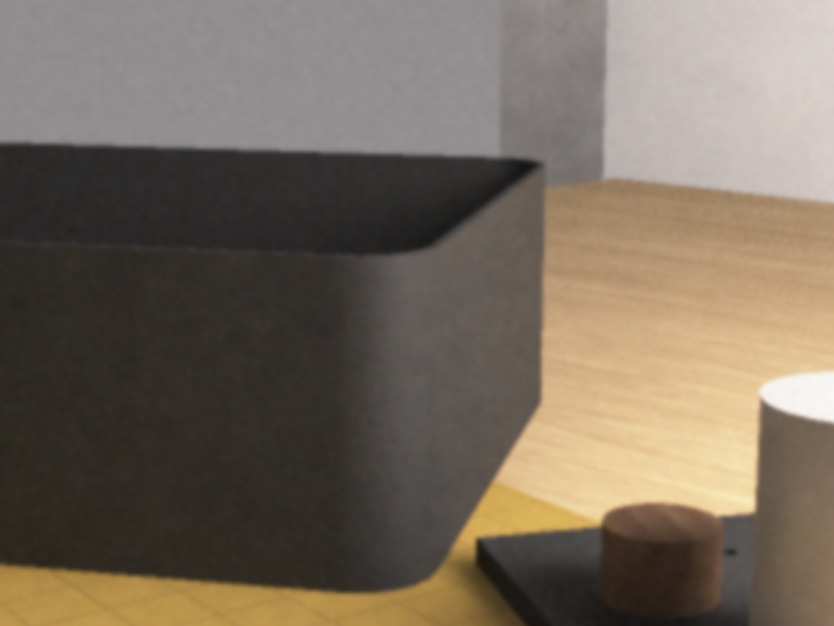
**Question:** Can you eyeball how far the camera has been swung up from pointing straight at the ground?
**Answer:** 78°

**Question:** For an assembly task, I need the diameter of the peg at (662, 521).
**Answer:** 3.4 cm

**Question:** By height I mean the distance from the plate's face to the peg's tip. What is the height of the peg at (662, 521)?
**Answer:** 2.2 cm

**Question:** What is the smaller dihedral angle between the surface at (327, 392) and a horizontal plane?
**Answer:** 90°

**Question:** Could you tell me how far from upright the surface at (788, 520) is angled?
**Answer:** 0°

